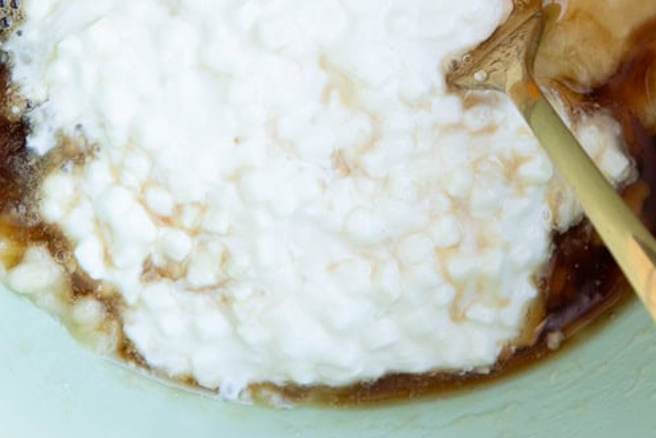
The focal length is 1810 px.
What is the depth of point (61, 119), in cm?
35.3
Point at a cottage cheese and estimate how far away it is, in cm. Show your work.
Location: (286, 151)
Edge pixels: (19, 23), (542, 275)
Apparent size = sqrt((542 - 19)^2 + (275 - 23)^2) = 581 px
Actual size ≈ 11.1 cm
Depth = focal length * actual size / apparent size = 1810 * 11.1 / 581 = 34.6 cm
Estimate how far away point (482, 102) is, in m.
0.35
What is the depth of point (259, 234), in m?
0.34
